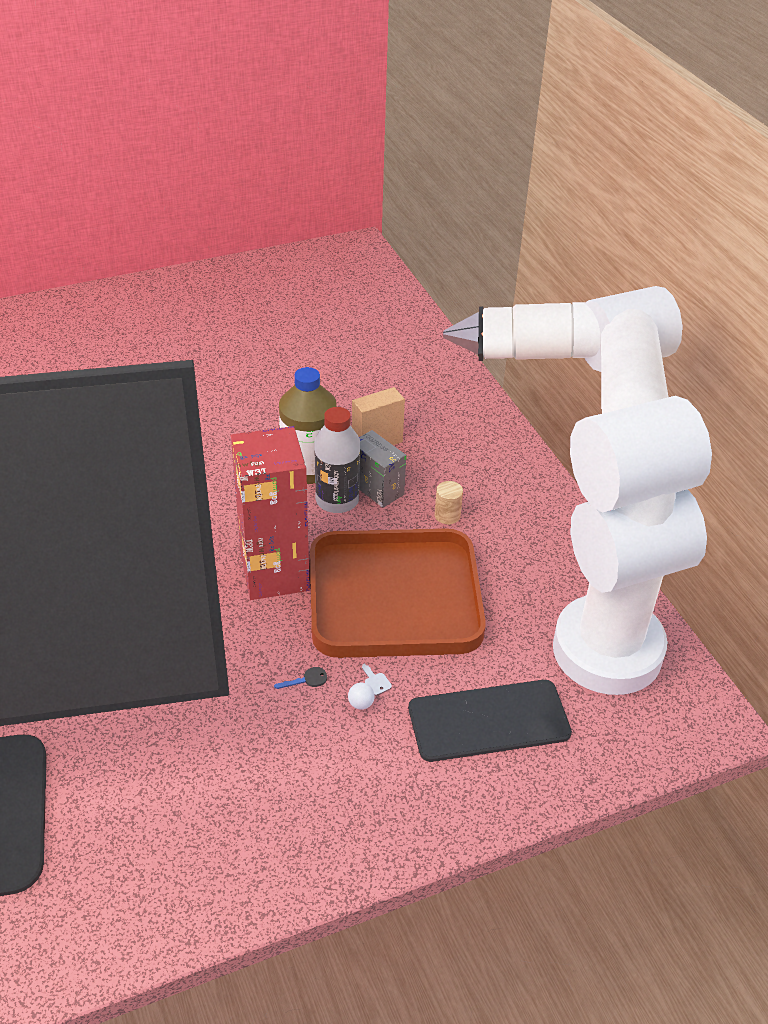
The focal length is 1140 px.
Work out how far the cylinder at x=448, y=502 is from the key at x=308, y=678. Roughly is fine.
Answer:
Roughly 1 ft in a straight line.
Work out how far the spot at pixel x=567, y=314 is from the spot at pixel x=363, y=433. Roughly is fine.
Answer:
Roughly 1 ft in a straight line.
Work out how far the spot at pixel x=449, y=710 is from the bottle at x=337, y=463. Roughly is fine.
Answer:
Roughly 1 ft in a straight line.
